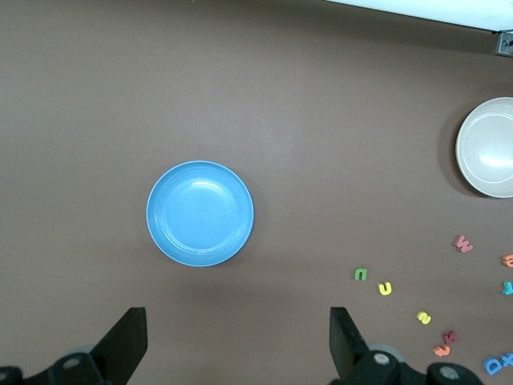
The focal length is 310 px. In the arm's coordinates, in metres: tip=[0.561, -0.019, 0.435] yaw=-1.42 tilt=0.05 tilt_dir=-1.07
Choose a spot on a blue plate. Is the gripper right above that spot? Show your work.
Blue plate: at (200, 212)
Where the gripper would land: (243, 213)
Offset right in the image ≈ -0.081 m
Offset up in the image ≈ 0.001 m
Image right, in the arm's axes = (cos(yaw), sin(yaw)) = (cos(-1.42), sin(-1.42)) = (0.150, -0.989)
Image up, in the arm's axes = (-sin(yaw), cos(yaw)) = (0.989, 0.150)
Move = offset right × image right + offset up × image up = -0.081 × (0.150, -0.989) + 0.001 × (0.989, 0.150) = (-0.011, 0.080) m
New position = tip + move = (0.561, -0.019) + (-0.011, 0.080) = (0.550, 0.061) m
Distance to move = √((-0.011)² + 0.080²) = 0.081 m
Lined up (within 0.02 m)? 0.081 ≥ 0.02, so no
